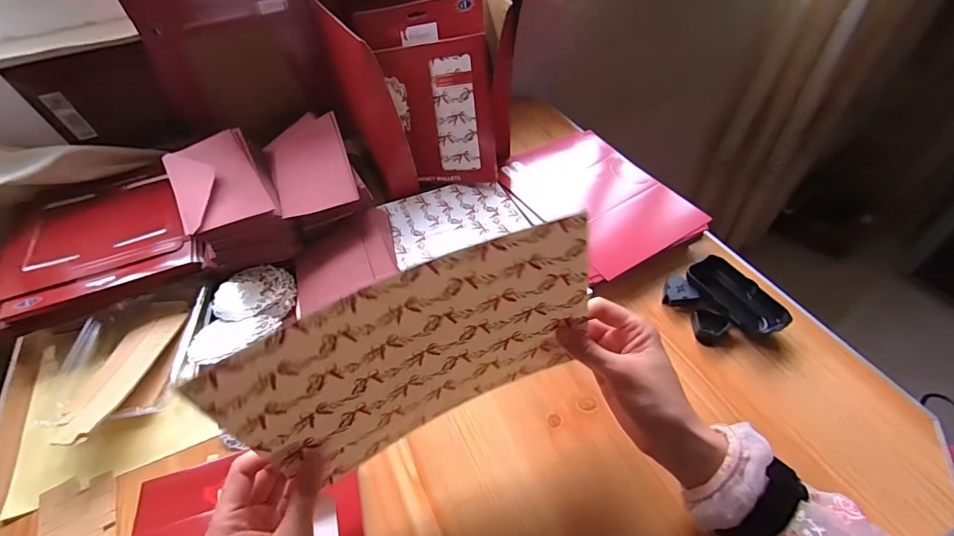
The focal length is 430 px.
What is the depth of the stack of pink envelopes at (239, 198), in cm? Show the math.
Edges: (205, 139), (259, 264)
Physical size ≈ 18.0 cm
Size in pixels = √((259 − 205)² + (264 − 139)²) = 136 px
Depth = focal length × physical size ÷ size in pixels = 430 × 18.0 ÷ 136 = 56.9 cm
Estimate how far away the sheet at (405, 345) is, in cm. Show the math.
Edges: (176, 389), (587, 233)
Physical size ≈ 32.0 cm
Size in pixels = √((587 − 176)² + (389 − 233)²) = 440 px
Depth = focal length × physical size ÷ size in pixels = 430 × 32.0 ÷ 440 = 31.3 cm
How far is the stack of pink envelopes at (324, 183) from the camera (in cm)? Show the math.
Edges: (292, 124), (336, 221)
Physical size ≈ 15.0 cm
Size in pixels = √((336 − 292)² + (221 − 124)²) = 107 px
Depth = focal length × physical size ÷ size in pixels = 430 × 15.0 ÷ 107 = 60.3 cm
